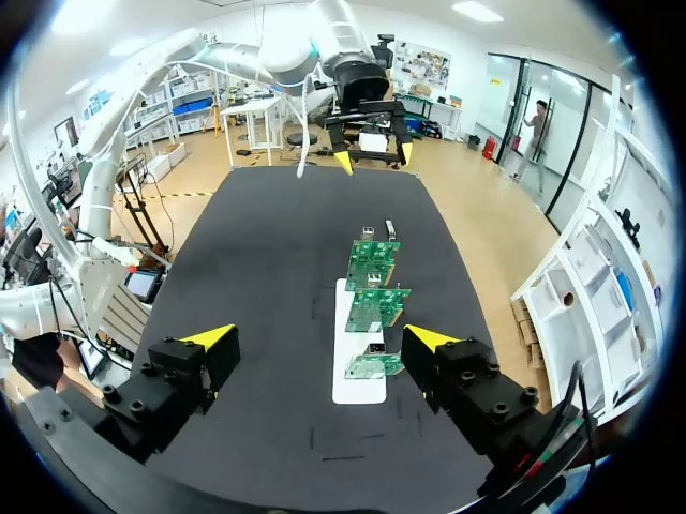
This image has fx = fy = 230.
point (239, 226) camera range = 0.526 m
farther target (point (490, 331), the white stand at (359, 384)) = point (490, 331)
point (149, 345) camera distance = 0.296 m
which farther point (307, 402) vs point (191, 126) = point (191, 126)
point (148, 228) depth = 1.591 m
